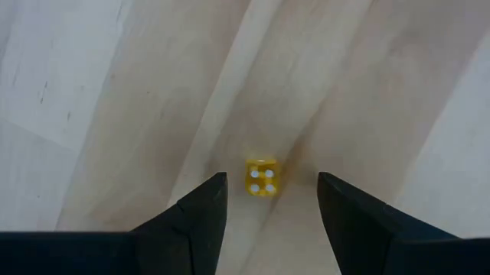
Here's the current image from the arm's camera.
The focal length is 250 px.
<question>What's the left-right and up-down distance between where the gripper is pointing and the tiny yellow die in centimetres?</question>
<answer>left 0.4 centimetres, up 0.3 centimetres</answer>
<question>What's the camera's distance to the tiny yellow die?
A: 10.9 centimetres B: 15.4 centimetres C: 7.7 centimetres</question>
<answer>A: 10.9 centimetres</answer>
